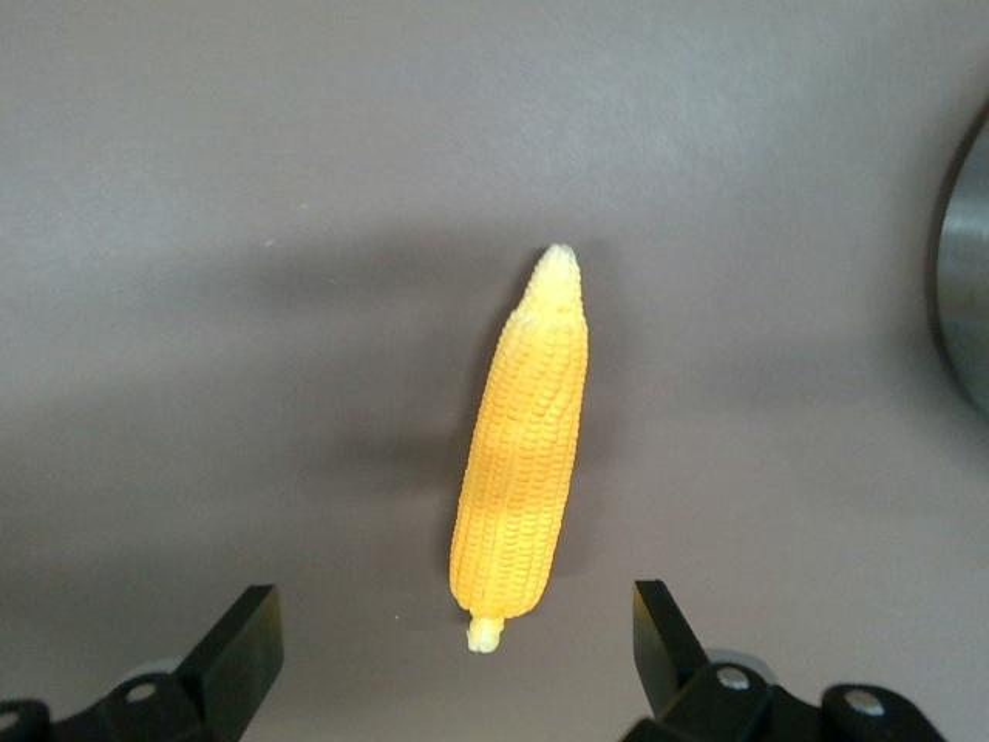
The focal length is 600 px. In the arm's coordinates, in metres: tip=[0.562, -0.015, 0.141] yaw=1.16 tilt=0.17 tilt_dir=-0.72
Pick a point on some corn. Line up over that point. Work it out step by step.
Corn: at (523, 447)
Where the gripper would land: (484, 438)
Offset right in the picture ≈ 0.017 m
Offset up in the picture ≈ -0.001 m
Picture right, in the arm's axes = (cos(yaw), sin(yaw)) = (cos(1.16), sin(1.16)) = (0.399, 0.917)
Picture up, in the arm's axes = (-sin(yaw), cos(yaw)) = (-0.917, 0.399)
Move = offset right × picture right + offset up × picture up = 0.017 × (0.399, 0.917) + (-0.001) × (-0.917, 0.399) = (0.008, 0.015) m
New position = tip + move = (0.562, -0.015) + (0.008, 0.015) = (0.570, 0.000) m
Distance to move = √(0.008² + 0.015²) = 0.017 m
Lined up before moving (within 0.02 m)? 0.017 < 0.02, so yes
